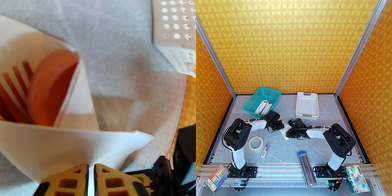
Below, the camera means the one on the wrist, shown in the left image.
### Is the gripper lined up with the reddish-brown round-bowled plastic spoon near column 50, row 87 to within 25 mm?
no

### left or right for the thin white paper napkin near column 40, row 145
Should be left.

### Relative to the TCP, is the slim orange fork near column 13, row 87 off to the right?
no

